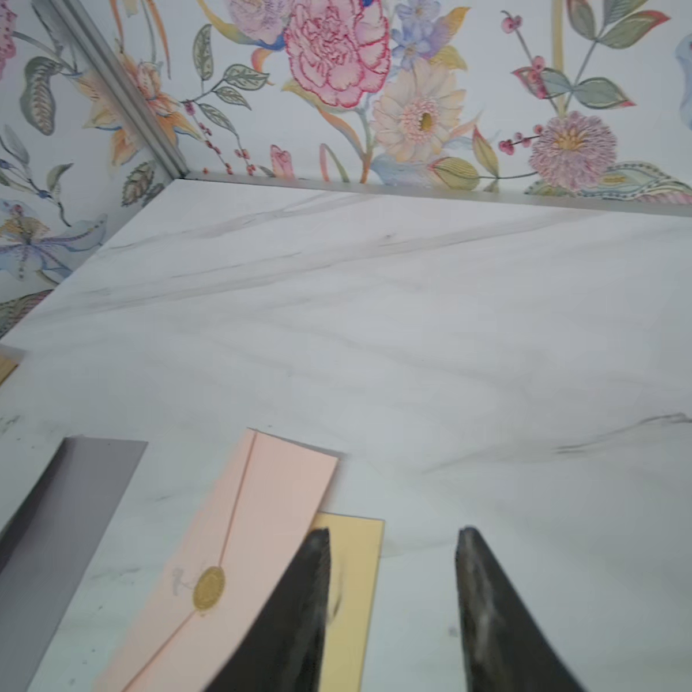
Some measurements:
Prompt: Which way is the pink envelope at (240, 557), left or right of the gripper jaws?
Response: Left.

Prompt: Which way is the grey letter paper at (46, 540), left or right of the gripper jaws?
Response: Left.

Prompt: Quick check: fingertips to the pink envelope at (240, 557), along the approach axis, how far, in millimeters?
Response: Estimated 133 millimeters.

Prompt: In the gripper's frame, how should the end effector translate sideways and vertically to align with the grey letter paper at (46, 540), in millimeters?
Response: Move the gripper 311 millimeters left and 225 millimeters down.

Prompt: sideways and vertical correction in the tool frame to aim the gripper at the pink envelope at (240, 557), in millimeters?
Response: The alignment correction needed for the pink envelope at (240, 557) in the end effector's frame is 118 millimeters left and 193 millimeters down.

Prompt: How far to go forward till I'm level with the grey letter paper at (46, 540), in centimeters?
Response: I'd say 16.8 centimeters.

